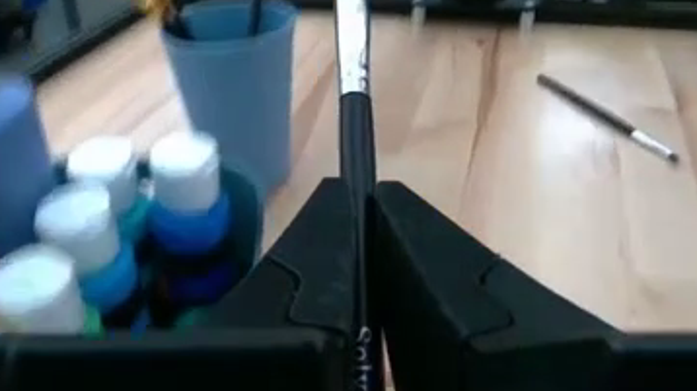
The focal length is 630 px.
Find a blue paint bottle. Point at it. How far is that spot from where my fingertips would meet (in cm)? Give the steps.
Where the fingertips would meet: at (365, 214), depth ≈ 11.0 cm
Blue paint bottle: at (191, 216), depth ≈ 25.4 cm
Ahead = object depth - fingertip depth = 25.4 - 11.0 = 14.4 cm
Right of the fingertips ≈ -5.6 cm
Down from the fingertips ≈ 2.6 cm
Straight-line distance = √(ahead² + right² + down²) = √(14.4² + (-5.6)² + 2.6²) = 15.7 cm
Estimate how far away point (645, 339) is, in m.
0.036
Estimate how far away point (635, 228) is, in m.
0.347
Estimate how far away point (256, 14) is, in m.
0.401
